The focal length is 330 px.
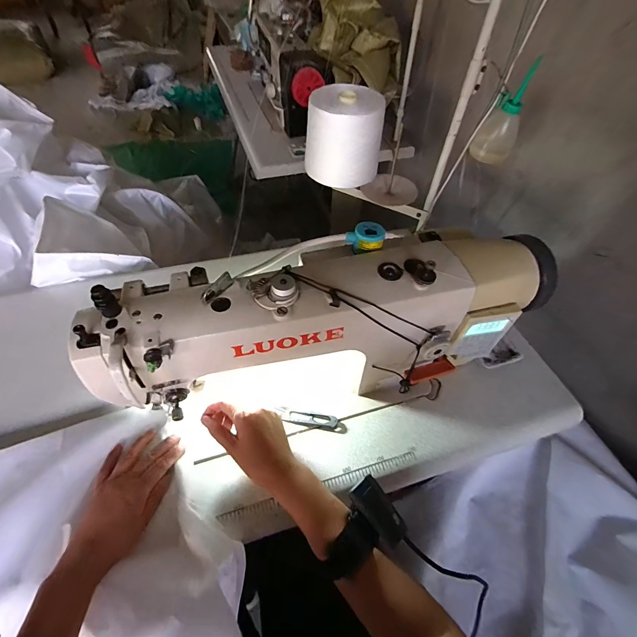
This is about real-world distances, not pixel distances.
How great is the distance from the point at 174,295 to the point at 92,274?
17.30 inches

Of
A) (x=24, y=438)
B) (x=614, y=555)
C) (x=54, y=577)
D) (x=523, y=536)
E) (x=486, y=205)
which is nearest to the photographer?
(x=54, y=577)

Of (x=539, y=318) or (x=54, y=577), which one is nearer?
(x=54, y=577)

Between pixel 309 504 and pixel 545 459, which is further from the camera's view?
pixel 545 459

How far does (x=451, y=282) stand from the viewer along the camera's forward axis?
0.402 m

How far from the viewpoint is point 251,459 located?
15.83 inches

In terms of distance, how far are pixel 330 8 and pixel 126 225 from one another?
909 millimetres

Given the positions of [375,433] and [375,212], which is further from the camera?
[375,212]

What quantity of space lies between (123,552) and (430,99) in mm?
1365

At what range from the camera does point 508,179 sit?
90.5cm

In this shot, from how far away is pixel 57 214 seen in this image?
29.42 inches

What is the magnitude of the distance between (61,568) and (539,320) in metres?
1.192

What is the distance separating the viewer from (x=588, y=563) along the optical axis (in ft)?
2.566

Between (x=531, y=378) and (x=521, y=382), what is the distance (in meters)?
0.017

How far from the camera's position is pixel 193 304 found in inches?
14.03

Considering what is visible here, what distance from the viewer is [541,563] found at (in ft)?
1.918

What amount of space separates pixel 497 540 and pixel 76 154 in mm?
1589

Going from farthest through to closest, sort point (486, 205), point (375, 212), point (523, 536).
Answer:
1. point (375, 212)
2. point (486, 205)
3. point (523, 536)

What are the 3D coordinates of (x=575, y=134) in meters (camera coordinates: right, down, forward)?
(0.548, -0.393, 0.715)

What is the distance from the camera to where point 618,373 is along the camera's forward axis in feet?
3.329

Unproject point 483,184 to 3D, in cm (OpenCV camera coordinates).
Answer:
(48.6, -39.5, 98.6)

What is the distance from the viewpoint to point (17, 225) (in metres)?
0.770

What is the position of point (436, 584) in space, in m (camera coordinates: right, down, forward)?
(0.209, 0.471, 0.594)
